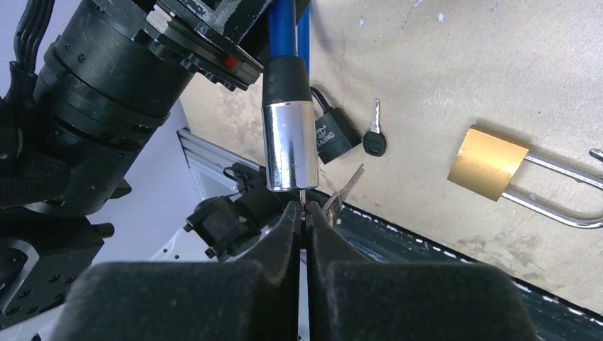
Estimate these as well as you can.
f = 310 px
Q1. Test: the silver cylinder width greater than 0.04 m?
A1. No

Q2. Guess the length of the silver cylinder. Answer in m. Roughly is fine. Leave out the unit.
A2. 0.04

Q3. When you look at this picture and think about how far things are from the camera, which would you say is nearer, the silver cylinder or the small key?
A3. silver cylinder

